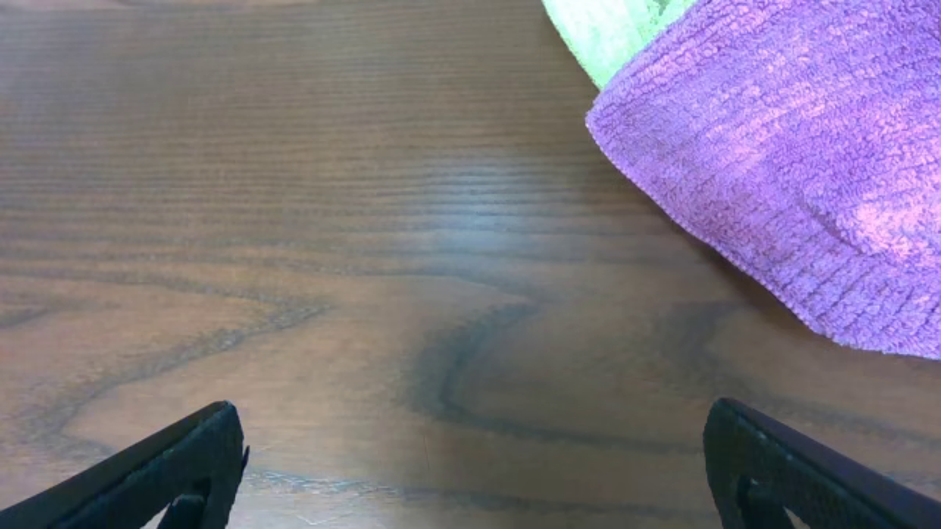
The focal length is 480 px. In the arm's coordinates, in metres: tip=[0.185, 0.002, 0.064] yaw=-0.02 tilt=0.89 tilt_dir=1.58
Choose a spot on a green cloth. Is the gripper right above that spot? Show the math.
Green cloth: at (609, 28)
Where the gripper would land: (474, 462)
Offset right in the picture ≈ 0.060 m
Offset up in the picture ≈ 0.176 m
Picture right, in the arm's axes = (cos(yaw), sin(yaw)) = (cos(-0.02), sin(-0.02)) = (1.000, -0.020)
Picture up, in the arm's axes = (-sin(yaw), cos(yaw)) = (0.020, 1.000)
Move = offset right × picture right + offset up × picture up = 0.060 × (1.000, -0.020) + 0.176 × (0.020, 1.000) = (0.064, 0.175) m
New position = tip + move = (0.185, 0.002) + (0.064, 0.175) = (0.249, 0.177) m
Length of the move = √(0.064² + 0.175²) = 0.186 m
Lined up (within 0.02 m)? 0.186 ≥ 0.02, so no
